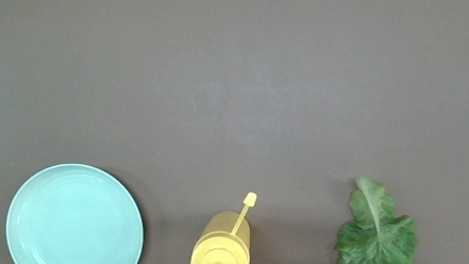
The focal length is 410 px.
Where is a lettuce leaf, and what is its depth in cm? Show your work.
Pixel: (375, 243)
Edges: (338, 234), (415, 234)
Size in the image = 415 - 338 = 77 px
True size ~ 10.7 cm
Depth = focal length * true size / size in the image = 410 * 10.7 / 77 = 57.0 cm
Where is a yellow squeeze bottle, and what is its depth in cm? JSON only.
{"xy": [220, 261], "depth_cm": 42.8}
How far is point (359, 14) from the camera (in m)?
0.573
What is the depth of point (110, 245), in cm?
59.7
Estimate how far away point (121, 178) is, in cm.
59.8
